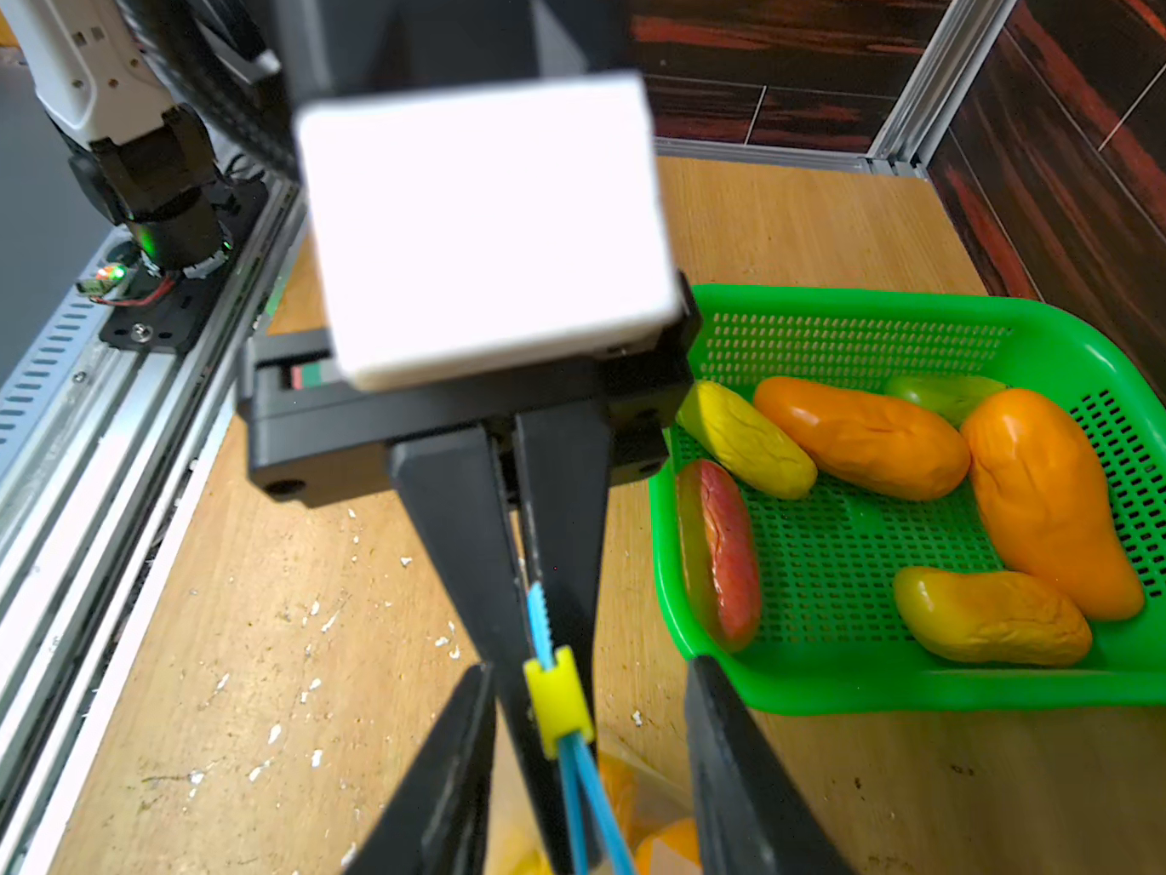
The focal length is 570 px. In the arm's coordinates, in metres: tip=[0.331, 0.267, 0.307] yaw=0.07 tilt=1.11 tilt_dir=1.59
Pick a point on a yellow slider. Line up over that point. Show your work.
Yellow slider: pixel (557, 702)
Spot straight below the gripper: (578, 693)
Gap right in the picture ≈ -0.004 m
Gap up in the picture ≈ -0.002 m
Picture right, in the arm's axes = (cos(yaw), sin(yaw)) = (cos(0.07), sin(0.07)) = (0.998, 0.070)
Picture up, in the arm's axes = (-sin(yaw), cos(yaw)) = (-0.070, 0.998)
Move = gap right * picture right + gap up * picture up = -0.004 * (0.998, 0.070) + (-0.002) * (-0.070, 0.998) = (-0.004, -0.002) m
Target = tip + move = (0.331, 0.267) + (-0.004, -0.002) = (0.327, 0.265) m
Length of the move = sqrt((-0.004)^2 + (-0.002)^2) = 0.004 m
Lined up to begin with (within 0.02 m)? 0.004 < 0.02, so yes
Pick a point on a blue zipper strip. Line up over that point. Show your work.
Blue zipper strip: pixel (539, 613)
Spot straight below the gripper: (578, 693)
Gap right in the picture ≈ -0.007 m
Gap up in the picture ≈ 0.012 m
Picture right, in the arm's axes = (cos(yaw), sin(yaw)) = (cos(0.07), sin(0.07)) = (0.998, 0.070)
Picture up, in the arm's axes = (-sin(yaw), cos(yaw)) = (-0.070, 0.998)
Move = gap right * picture right + gap up * picture up = -0.007 * (0.998, 0.070) + 0.012 * (-0.070, 0.998) = (-0.008, 0.011) m
Target = tip + move = (0.331, 0.267) + (-0.008, 0.011) = (0.323, 0.278) m
Length of the move = sqrt((-0.008)^2 + 0.011^2) = 0.014 m
Lined up to begin with (within 0.02 m)? 0.014 < 0.02, so yes
